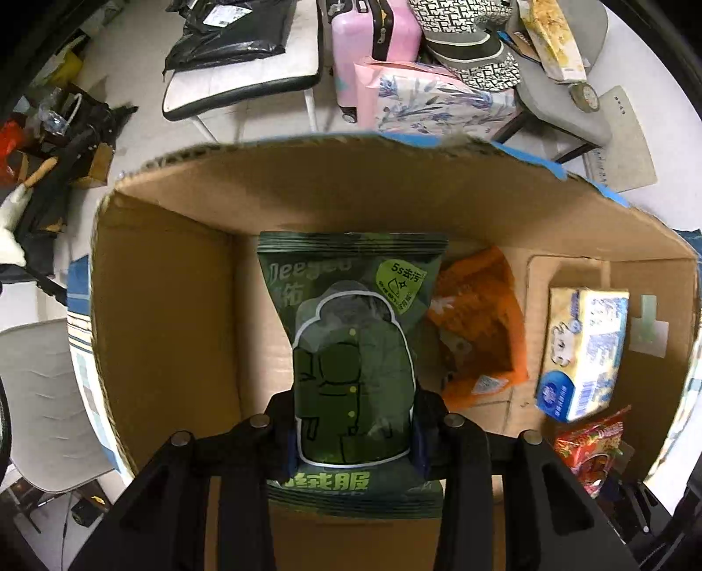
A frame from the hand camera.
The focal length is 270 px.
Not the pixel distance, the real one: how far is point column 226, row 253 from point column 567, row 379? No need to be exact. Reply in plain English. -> I get 0.24 m.
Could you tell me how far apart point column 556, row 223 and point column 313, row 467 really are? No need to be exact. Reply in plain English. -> ~0.15 m
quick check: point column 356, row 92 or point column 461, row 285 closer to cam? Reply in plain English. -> Point column 461, row 285, it seems.
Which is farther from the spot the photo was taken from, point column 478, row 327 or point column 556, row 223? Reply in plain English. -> The more distant is point column 478, row 327.
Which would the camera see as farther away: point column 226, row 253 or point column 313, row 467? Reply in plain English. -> Point column 226, row 253 lies farther out.
